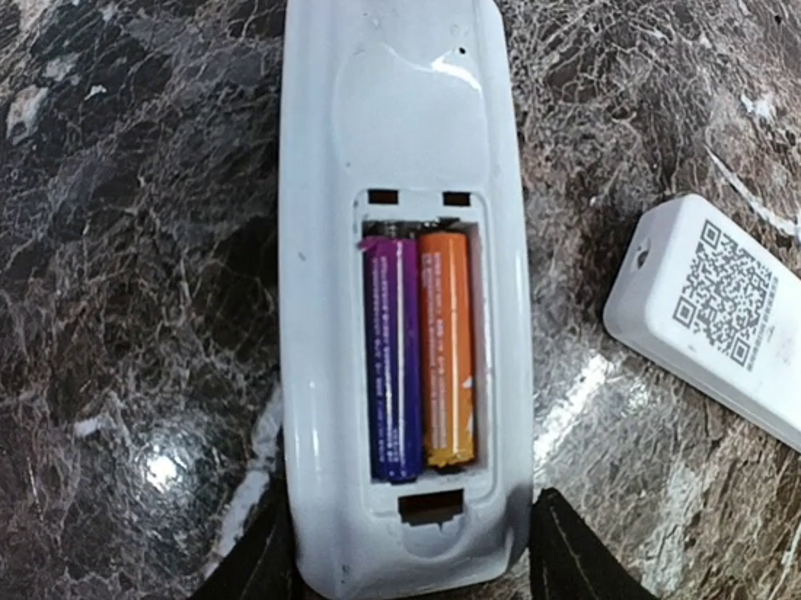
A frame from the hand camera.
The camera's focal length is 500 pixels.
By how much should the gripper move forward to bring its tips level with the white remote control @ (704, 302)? 2.0 cm
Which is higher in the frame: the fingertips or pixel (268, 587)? the fingertips
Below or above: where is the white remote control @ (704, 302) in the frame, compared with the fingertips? above
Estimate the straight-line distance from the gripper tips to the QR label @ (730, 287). 8.5 cm
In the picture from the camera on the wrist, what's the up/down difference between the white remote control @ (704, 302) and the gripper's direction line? 3.9 cm up
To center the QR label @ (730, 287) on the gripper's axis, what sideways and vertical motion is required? 7.1 cm to the right, 4.1 cm up
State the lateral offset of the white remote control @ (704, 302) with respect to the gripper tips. 6.2 cm to the right
